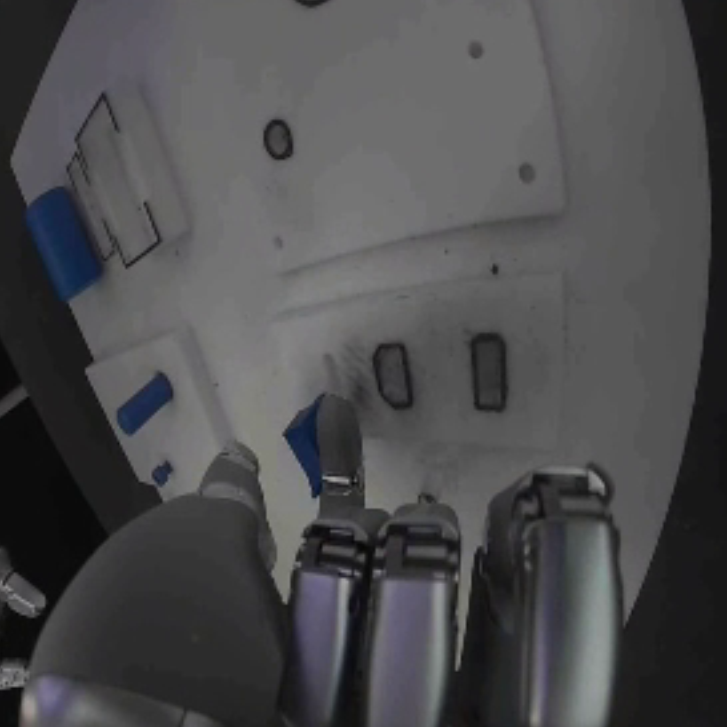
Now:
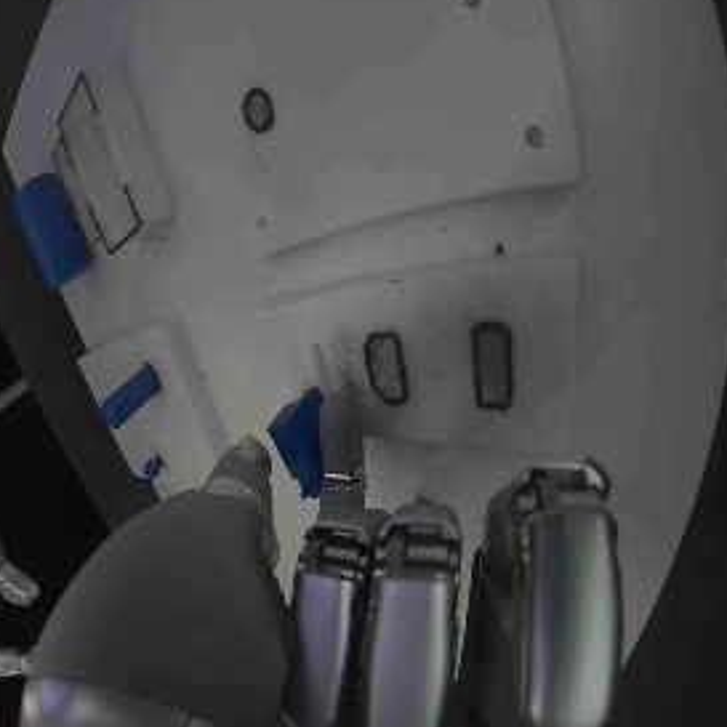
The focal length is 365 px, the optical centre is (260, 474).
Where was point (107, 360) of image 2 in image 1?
[118, 369]
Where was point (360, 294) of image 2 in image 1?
[370, 309]
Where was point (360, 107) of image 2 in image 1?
[374, 142]
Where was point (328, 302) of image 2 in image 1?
[340, 316]
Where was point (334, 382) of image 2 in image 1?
[344, 389]
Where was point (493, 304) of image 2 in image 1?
[489, 318]
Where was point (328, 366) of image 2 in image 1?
[339, 374]
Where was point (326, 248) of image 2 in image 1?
[337, 267]
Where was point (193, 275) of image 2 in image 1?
[207, 288]
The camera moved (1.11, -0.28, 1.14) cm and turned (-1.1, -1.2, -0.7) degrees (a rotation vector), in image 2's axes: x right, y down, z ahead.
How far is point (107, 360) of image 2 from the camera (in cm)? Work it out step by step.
In image 1: (118, 369)
Lens distortion: too large to triangulate
Depth ≈ 26.4 cm
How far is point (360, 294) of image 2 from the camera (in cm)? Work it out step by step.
In image 1: (370, 309)
Lens distortion: too large to triangulate
Depth ≈ 11.8 cm
